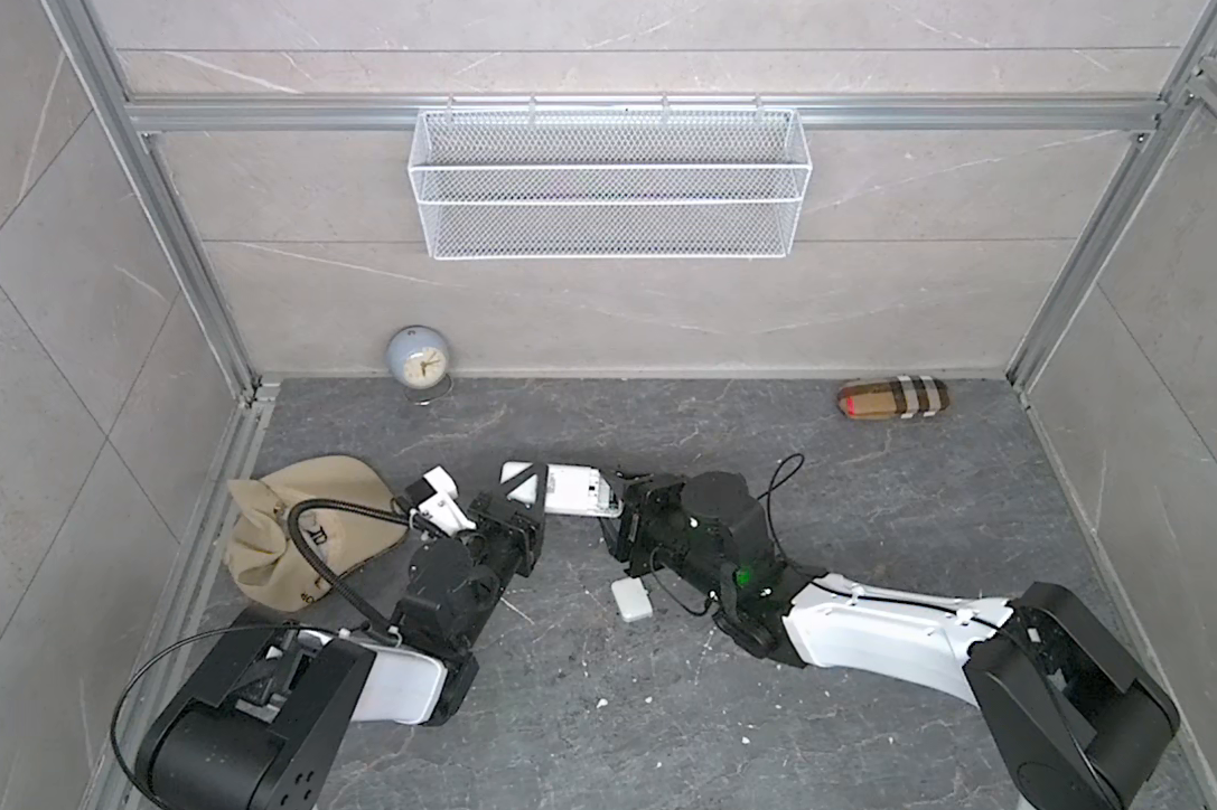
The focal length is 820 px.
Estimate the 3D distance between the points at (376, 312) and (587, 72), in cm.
46.5
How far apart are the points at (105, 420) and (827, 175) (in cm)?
90.2
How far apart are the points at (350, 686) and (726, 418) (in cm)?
78.1
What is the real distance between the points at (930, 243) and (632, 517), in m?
0.618
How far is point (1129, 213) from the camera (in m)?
1.025
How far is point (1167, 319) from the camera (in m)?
0.982
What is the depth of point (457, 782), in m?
0.859
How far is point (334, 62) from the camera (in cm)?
90.0
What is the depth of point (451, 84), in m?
0.920
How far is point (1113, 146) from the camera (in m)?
0.988
